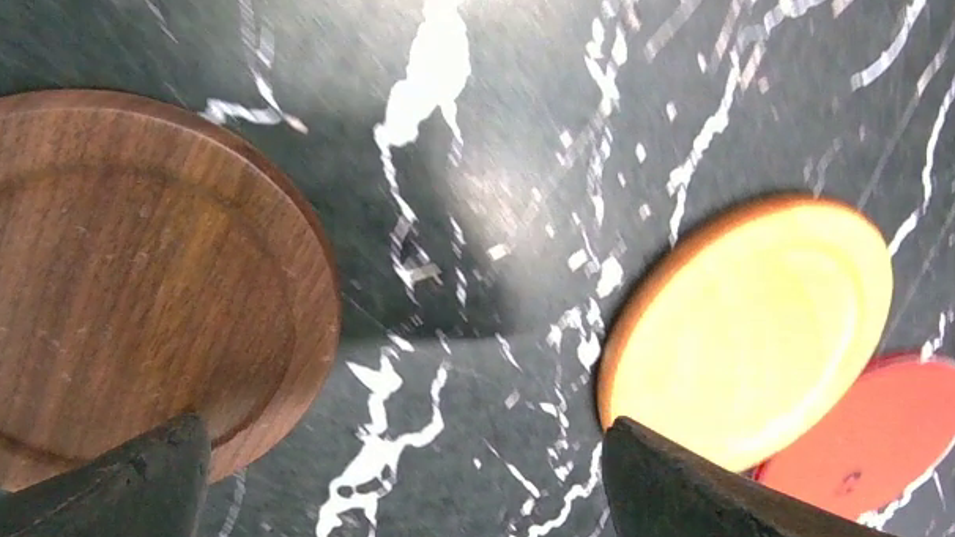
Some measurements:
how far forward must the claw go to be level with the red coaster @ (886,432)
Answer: 46 mm
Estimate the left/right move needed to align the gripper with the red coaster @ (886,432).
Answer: 168 mm right
